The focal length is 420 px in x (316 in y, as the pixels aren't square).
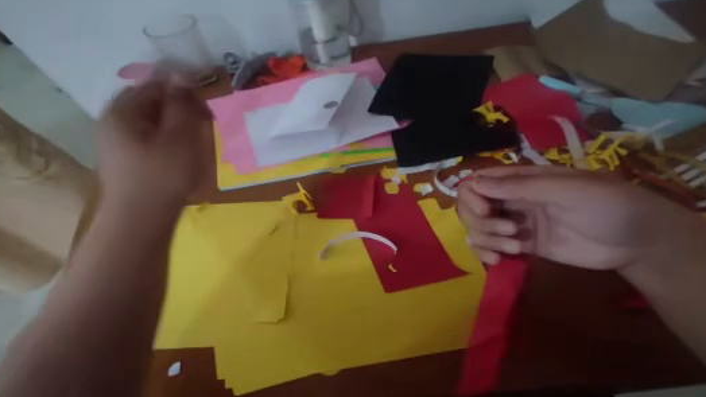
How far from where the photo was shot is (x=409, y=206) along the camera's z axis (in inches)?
20.63

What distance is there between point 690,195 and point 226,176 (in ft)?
1.843

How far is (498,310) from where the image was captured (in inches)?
12.17

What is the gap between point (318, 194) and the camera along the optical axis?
1.812 ft

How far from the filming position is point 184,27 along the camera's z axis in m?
0.671

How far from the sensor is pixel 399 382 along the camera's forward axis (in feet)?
1.290

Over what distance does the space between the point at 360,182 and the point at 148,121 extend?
311mm

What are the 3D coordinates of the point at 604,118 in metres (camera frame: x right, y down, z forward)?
(0.329, -0.136, 0.576)

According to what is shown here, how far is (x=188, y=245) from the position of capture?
1.680 ft

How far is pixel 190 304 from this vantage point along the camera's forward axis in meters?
0.458

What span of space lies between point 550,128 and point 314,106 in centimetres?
31.8

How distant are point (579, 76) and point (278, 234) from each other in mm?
533

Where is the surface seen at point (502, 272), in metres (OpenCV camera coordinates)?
(0.113, 0.075, 0.313)

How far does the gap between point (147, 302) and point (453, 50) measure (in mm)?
669

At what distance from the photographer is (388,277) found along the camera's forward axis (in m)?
0.462

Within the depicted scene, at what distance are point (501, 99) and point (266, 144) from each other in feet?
1.115

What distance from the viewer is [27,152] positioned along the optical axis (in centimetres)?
86.4

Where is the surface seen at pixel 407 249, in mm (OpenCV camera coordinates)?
(63, 80, 482)
